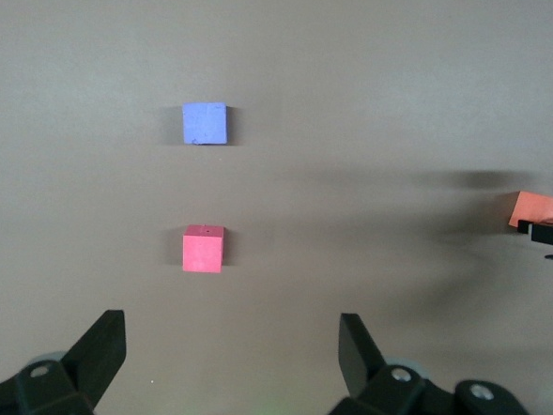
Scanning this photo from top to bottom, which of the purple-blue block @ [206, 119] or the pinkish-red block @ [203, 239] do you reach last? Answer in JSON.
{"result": "the pinkish-red block"}
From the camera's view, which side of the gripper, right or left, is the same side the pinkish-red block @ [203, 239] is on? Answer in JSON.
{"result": "left"}
